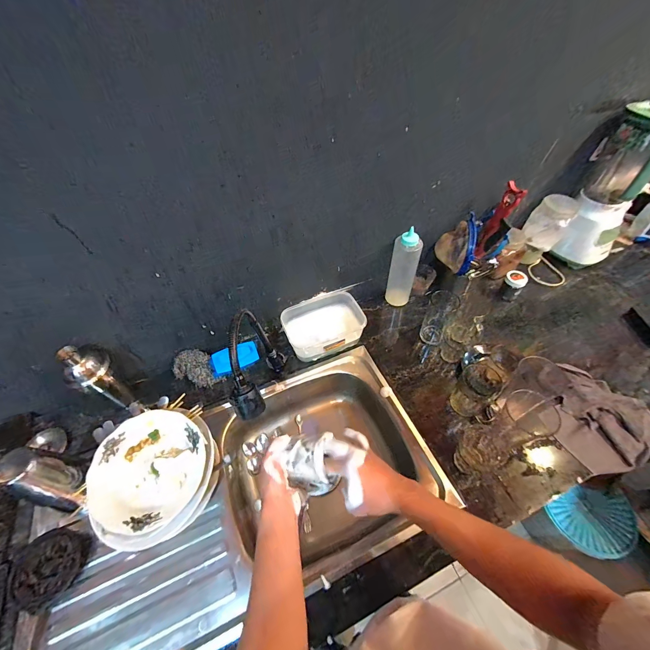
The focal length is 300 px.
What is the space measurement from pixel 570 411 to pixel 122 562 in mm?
942

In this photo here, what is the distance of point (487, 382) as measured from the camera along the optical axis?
0.671 m

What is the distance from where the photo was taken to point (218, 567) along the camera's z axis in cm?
51.5

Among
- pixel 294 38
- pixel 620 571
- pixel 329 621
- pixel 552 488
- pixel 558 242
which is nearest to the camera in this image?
pixel 294 38

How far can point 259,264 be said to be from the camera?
0.648 metres

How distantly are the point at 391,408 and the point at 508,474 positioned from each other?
9.90 inches

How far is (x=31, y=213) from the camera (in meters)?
0.440

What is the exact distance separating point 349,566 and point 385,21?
83.6cm

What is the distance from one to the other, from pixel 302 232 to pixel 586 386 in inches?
28.93

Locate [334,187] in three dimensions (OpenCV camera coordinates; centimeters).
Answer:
(1.9, -26.9, 58.5)

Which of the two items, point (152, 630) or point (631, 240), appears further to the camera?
point (631, 240)

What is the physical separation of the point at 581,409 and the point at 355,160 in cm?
72.6

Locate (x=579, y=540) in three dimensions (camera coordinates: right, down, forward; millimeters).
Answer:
(874, 740, 1027)

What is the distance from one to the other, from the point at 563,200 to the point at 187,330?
41.12 inches

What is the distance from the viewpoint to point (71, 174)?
1.395 feet

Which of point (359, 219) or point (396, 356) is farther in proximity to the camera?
point (396, 356)

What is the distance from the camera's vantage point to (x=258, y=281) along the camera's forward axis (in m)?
0.681

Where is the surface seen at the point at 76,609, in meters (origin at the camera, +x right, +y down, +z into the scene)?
(-0.400, 0.458, 0.482)

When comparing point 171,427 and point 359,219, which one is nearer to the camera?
point 171,427

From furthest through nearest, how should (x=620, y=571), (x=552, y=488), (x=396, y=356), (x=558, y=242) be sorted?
(x=620, y=571), (x=558, y=242), (x=396, y=356), (x=552, y=488)

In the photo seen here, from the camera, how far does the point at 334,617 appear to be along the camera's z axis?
18.45 inches

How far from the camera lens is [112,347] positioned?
673 mm

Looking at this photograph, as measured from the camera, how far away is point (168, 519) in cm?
47.3
